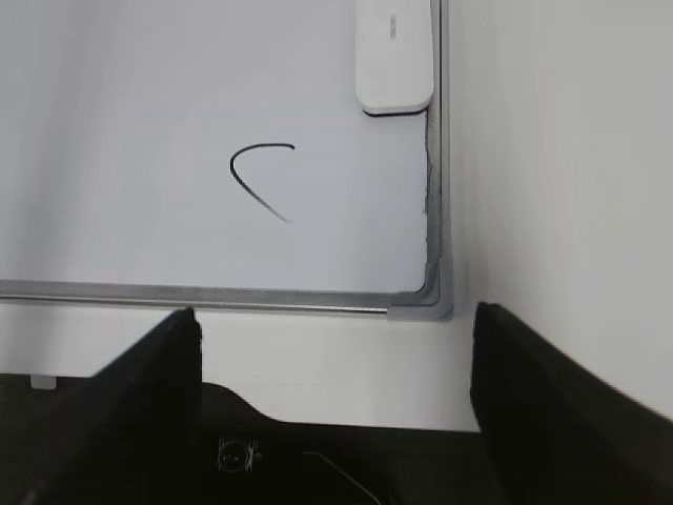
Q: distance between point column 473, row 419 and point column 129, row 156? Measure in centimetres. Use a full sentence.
The straight-line distance between point column 473, row 419 and point column 129, row 156 is 34.3 cm.

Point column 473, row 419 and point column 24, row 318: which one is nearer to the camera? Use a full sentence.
The nearer to the camera, of point column 473, row 419 and point column 24, row 318, is point column 473, row 419.

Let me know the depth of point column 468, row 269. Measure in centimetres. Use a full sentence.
Point column 468, row 269 lies at roughly 38.0 cm from the camera.

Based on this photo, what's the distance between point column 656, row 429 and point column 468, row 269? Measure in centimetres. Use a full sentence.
The real-world distance between point column 656, row 429 and point column 468, row 269 is approximately 31.4 cm.

